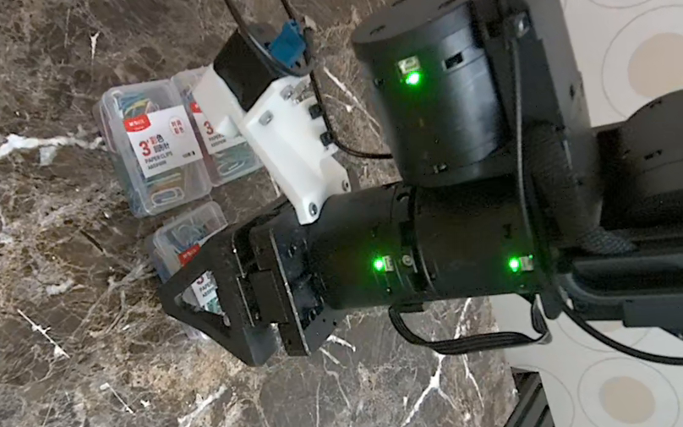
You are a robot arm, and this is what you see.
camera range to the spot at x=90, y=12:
14 inches
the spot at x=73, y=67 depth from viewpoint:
13 inches
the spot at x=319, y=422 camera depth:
16 inches
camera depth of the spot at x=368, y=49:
8 inches
